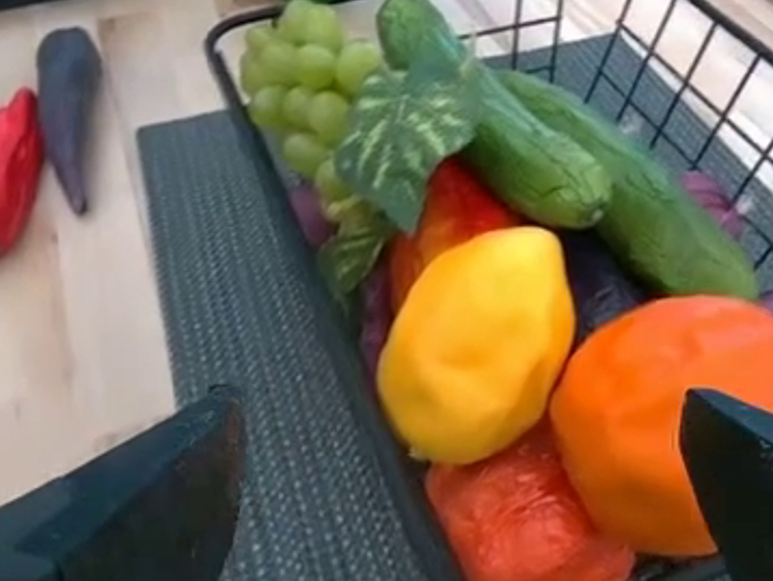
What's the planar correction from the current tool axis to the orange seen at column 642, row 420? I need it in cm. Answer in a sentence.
The sideways and vertical offset from the gripper's axis to the orange seen at column 642, row 420 is 5.0 cm to the right and 3.9 cm down.
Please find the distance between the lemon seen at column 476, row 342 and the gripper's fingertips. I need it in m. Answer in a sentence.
The Euclidean distance from the gripper fingertips to the lemon seen at column 476, row 342 is 0.093 m.
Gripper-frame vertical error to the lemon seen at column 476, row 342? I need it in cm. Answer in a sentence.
The TCP, moving up or down in the gripper's own frame to center on the lemon seen at column 476, row 342, needs to go 2.8 cm down.
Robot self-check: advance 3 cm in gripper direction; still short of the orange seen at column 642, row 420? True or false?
true
